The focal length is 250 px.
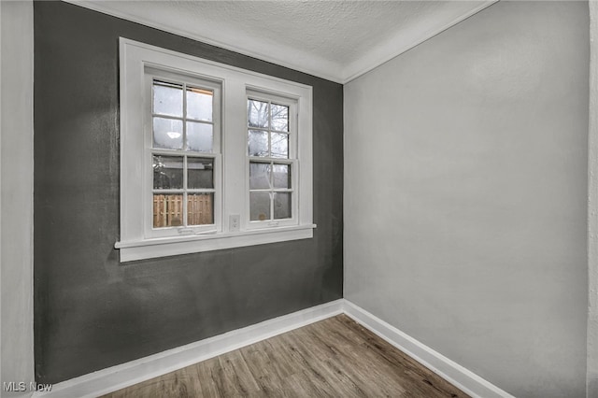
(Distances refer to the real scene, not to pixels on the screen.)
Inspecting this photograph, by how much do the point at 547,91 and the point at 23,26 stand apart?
2.93 metres

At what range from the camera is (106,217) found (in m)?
1.72

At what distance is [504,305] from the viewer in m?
1.51

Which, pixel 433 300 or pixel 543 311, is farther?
pixel 433 300

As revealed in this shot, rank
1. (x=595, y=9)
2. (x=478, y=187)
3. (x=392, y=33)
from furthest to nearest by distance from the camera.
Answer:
1. (x=392, y=33)
2. (x=478, y=187)
3. (x=595, y=9)

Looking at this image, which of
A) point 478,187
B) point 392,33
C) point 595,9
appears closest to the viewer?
point 595,9

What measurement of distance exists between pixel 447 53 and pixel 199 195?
7.24 ft

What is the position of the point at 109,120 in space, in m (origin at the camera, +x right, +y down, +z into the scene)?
(-1.32, -0.55, 1.72)

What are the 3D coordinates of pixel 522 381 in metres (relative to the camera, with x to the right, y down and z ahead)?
(1.30, 1.06, 1.43)

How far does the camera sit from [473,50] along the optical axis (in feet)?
5.38

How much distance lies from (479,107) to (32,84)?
2.80 meters

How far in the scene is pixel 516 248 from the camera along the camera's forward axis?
4.77ft

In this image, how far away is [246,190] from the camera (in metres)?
2.26

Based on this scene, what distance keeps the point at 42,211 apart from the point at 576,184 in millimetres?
3016

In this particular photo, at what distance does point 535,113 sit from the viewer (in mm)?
1367

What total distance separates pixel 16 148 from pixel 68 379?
1.49 meters

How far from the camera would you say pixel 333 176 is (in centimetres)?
276

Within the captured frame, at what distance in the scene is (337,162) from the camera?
278cm

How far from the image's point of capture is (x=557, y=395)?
1.31 meters

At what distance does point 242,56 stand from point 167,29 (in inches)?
23.3

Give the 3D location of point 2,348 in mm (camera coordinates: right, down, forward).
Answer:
(-1471, 739, 1225)

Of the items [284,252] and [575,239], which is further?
[284,252]

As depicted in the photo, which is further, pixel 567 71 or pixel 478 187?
pixel 478 187
